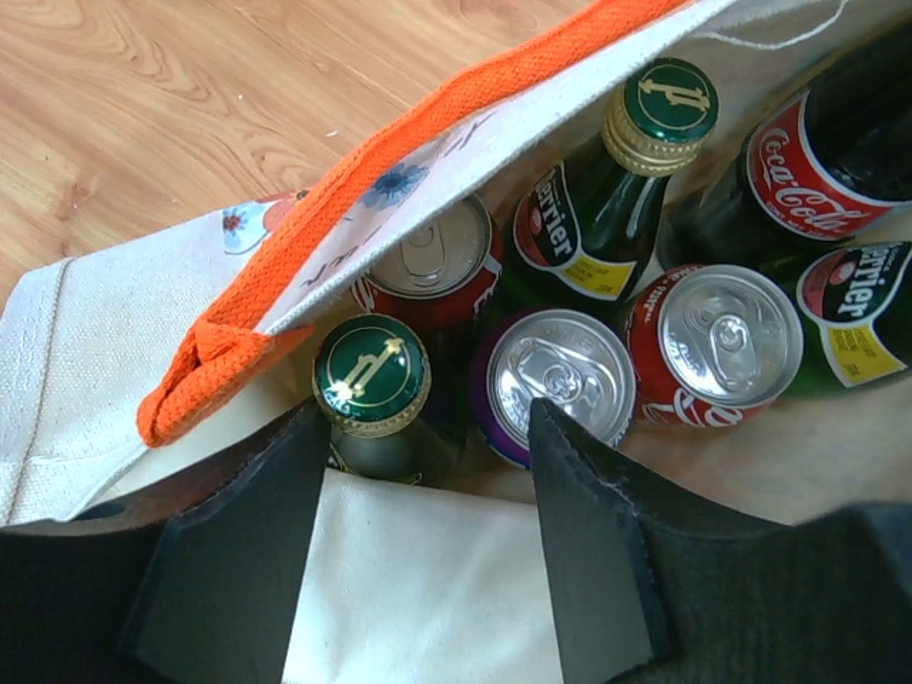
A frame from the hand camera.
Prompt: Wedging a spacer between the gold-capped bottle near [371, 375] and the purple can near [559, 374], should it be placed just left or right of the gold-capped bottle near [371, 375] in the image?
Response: Right.

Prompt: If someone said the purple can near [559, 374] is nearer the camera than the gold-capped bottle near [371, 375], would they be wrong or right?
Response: Wrong.

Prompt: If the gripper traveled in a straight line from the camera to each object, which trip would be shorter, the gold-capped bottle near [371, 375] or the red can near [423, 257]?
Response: The gold-capped bottle.

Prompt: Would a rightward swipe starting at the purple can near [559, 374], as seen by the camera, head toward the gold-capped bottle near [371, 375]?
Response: No.

